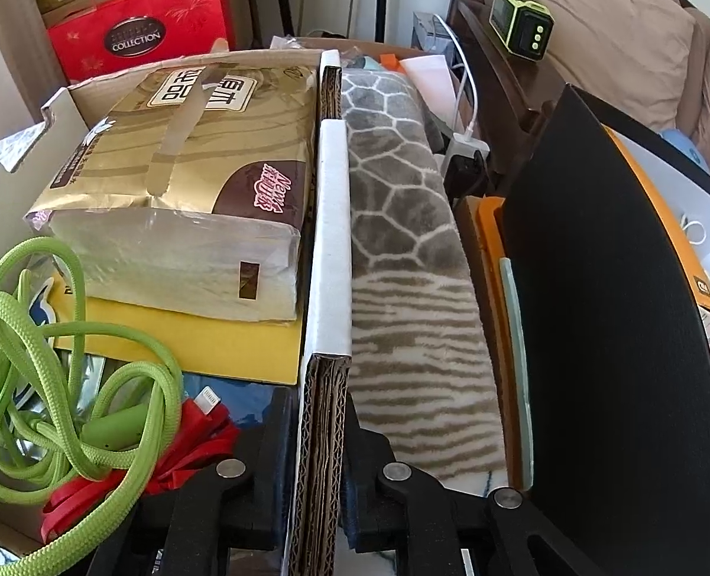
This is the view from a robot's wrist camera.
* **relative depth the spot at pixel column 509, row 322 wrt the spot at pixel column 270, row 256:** 10.7 cm.
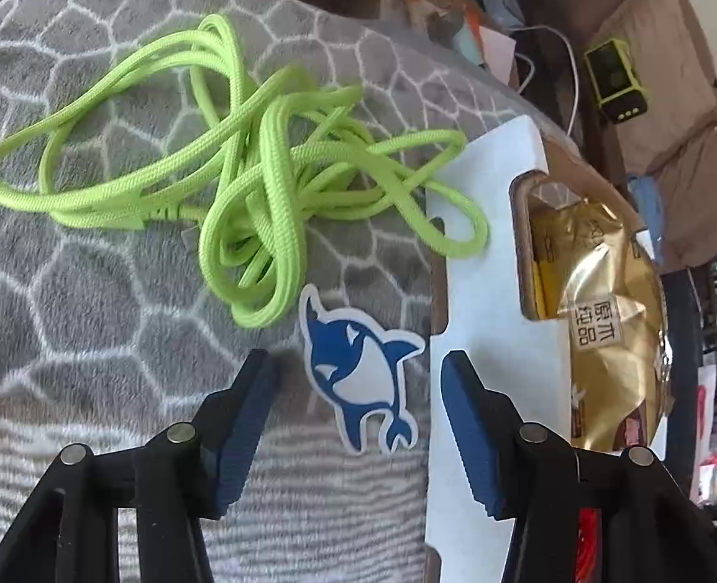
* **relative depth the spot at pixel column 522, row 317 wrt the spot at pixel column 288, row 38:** -2.5 cm.
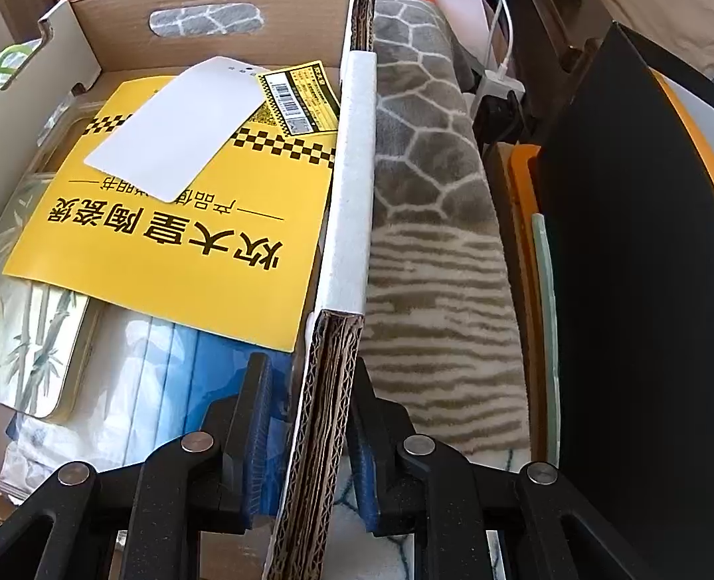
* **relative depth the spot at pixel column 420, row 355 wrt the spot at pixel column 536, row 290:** -7.0 cm.
